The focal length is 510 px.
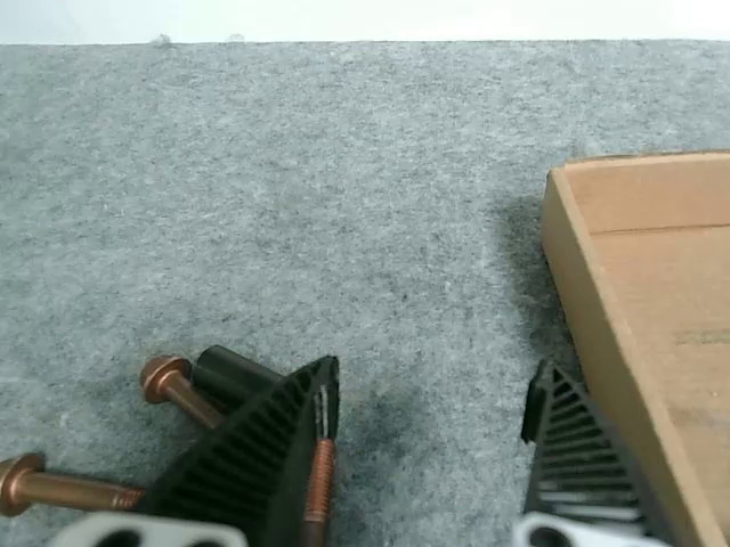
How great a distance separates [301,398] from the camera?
11.0cm

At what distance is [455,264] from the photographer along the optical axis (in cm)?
23.4

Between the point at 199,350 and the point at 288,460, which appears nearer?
the point at 288,460

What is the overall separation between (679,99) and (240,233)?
272 millimetres

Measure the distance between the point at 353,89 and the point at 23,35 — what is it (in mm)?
302

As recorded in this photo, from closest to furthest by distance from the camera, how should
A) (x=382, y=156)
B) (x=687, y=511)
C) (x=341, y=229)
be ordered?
(x=687, y=511)
(x=341, y=229)
(x=382, y=156)

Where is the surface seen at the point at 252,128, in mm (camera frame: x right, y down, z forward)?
(-79, -92, 323)

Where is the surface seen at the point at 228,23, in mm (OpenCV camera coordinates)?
(-116, -194, 399)

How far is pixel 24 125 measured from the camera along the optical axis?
1.127ft

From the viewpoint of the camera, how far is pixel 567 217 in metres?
0.20

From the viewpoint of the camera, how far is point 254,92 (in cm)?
35.2

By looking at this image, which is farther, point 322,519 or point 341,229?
point 341,229

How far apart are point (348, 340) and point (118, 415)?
0.09 meters

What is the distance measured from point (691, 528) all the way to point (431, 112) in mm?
261

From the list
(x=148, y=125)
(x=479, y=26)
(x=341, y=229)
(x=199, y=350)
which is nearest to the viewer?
(x=199, y=350)

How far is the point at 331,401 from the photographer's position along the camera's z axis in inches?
4.59

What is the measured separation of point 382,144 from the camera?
30.2cm

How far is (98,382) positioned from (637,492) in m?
0.20

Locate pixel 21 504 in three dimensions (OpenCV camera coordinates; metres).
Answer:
(-0.118, 0.076, 0.168)

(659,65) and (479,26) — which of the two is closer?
(659,65)

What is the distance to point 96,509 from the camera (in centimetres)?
16.7

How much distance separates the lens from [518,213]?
255 mm

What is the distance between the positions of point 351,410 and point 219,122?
22.3 cm
